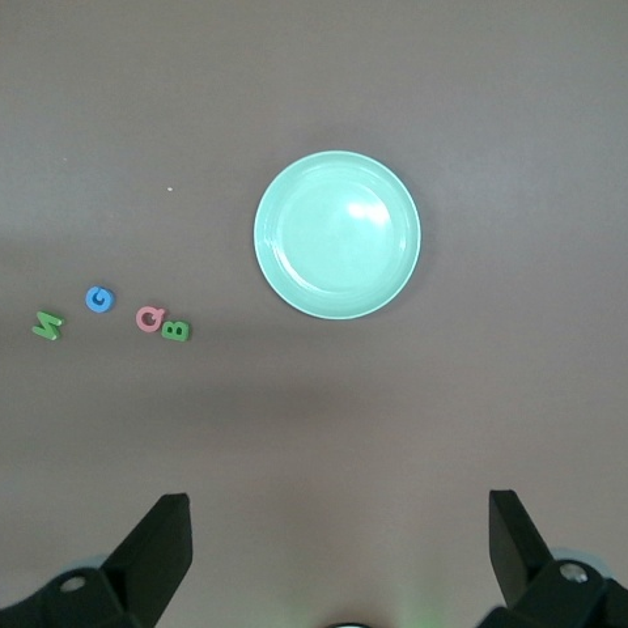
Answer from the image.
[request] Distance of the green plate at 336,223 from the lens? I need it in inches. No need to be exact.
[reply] About 24 in
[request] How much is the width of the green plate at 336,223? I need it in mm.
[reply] About 196 mm
